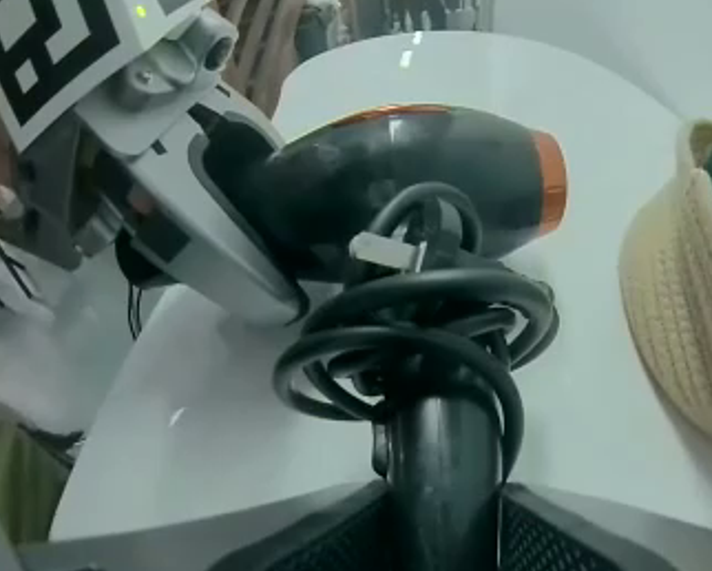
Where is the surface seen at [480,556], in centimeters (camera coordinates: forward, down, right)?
(7.8, 8.4, 3.4)

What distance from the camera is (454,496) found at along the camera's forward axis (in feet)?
0.28

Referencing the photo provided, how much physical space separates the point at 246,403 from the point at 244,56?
1.91 metres

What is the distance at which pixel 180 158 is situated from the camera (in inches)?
5.00

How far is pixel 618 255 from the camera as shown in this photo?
0.588ft

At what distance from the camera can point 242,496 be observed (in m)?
0.15

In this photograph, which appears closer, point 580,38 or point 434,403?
point 434,403

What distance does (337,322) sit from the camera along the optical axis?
102 mm

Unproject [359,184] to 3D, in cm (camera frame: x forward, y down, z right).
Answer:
(13.1, -3.9, 0.0)

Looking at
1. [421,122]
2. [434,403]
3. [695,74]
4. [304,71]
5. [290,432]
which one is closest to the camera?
[434,403]

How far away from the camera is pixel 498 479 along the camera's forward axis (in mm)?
88

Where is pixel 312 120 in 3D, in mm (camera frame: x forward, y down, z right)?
(418, -207, -60)

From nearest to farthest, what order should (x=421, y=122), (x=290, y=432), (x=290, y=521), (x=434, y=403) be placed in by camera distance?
1. (x=290, y=521)
2. (x=434, y=403)
3. (x=421, y=122)
4. (x=290, y=432)

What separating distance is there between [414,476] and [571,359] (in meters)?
0.11

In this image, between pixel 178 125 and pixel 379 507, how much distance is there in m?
0.16

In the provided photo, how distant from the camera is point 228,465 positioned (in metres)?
0.16

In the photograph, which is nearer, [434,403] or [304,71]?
[434,403]

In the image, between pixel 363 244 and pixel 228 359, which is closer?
pixel 363 244

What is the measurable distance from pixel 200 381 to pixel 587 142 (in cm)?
39.4

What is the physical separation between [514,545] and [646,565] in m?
0.05

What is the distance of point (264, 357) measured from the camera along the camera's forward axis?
0.19 meters

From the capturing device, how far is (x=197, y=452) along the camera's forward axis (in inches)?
6.56

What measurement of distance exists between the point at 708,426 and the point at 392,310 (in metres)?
0.15
